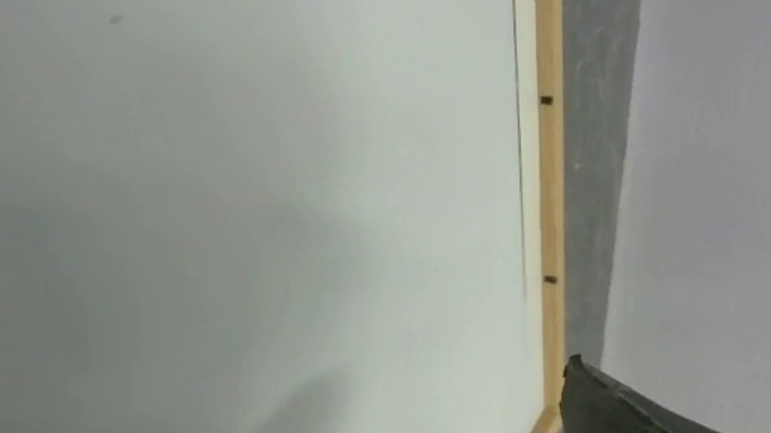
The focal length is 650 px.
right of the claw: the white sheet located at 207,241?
no

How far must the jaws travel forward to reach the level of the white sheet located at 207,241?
About 3.1 cm.

